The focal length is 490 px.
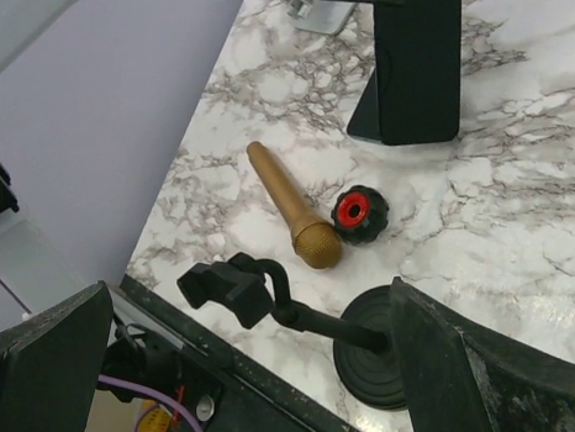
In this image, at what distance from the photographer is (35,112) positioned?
72.4 cm

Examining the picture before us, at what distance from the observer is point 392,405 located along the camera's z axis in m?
0.411

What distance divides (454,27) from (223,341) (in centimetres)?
42.6

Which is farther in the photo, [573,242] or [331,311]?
[331,311]

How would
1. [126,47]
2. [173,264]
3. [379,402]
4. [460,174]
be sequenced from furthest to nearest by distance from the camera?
[126,47], [173,264], [460,174], [379,402]

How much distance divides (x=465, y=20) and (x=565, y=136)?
0.186 meters

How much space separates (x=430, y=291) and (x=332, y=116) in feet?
0.873

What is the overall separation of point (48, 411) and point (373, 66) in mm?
561

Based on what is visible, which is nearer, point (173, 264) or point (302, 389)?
point (302, 389)

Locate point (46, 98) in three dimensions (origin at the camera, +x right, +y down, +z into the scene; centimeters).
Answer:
(-37.1, -18.1, 73.2)

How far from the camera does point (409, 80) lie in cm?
44.5

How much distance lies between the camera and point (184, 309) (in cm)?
67.3

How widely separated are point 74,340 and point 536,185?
39.7 centimetres

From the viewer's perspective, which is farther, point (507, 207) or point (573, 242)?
point (507, 207)

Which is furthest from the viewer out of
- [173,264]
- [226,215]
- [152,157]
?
[152,157]

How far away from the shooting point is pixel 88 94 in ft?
2.527

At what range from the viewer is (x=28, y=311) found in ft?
1.539

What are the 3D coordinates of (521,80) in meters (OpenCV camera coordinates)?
(0.215, -0.124, 0.456)

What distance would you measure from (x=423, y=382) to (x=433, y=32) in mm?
380

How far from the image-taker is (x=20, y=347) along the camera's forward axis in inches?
3.69

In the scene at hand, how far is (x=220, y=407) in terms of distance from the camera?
0.559m

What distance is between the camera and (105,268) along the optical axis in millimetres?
838

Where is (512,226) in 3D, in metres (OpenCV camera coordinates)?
(0.189, 0.009, 0.413)
